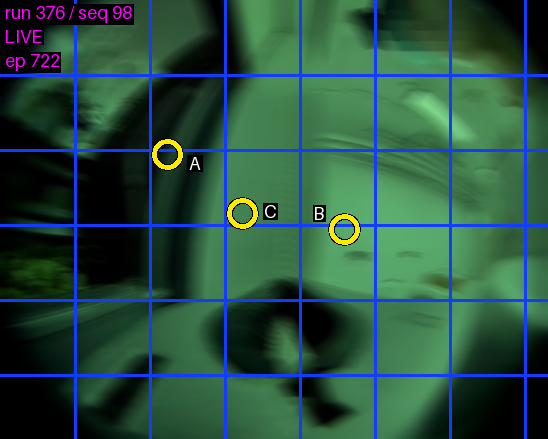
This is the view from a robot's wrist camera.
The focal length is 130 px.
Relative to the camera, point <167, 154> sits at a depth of 16.5 centimeters.
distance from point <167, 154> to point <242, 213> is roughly 17.0 centimeters
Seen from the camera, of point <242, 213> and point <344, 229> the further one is point <344, 229>.
